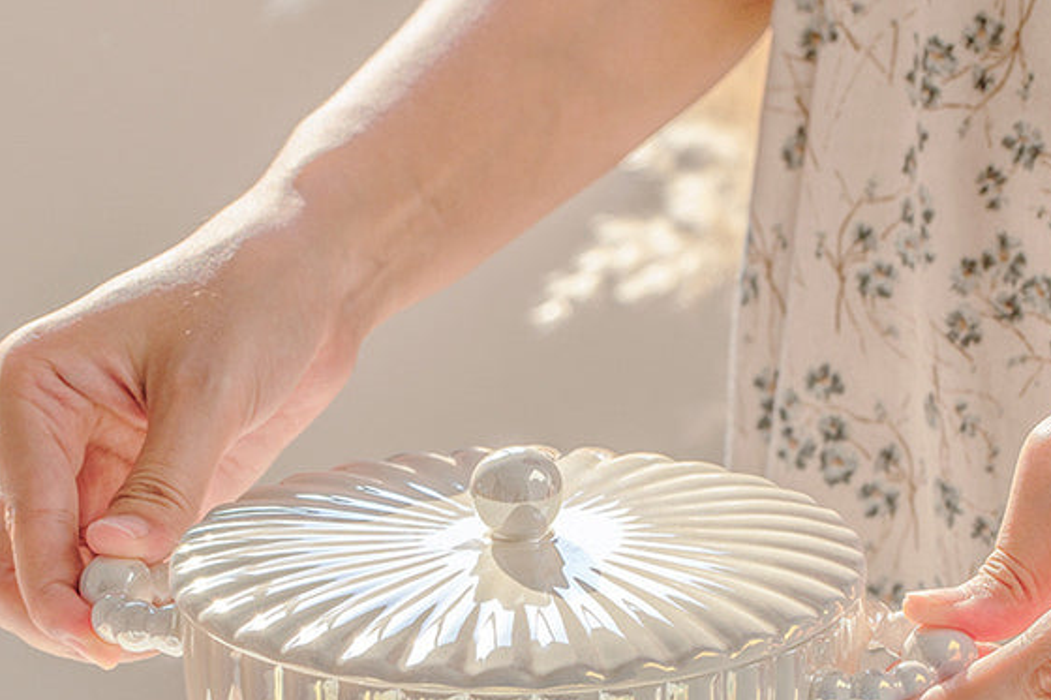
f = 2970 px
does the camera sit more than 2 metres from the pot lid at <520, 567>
No.
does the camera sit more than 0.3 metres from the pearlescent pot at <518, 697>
Yes.
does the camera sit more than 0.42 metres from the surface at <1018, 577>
Yes.
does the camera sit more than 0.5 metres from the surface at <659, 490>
Yes.
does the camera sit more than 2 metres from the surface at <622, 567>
No.
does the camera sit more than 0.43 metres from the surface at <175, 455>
Yes.
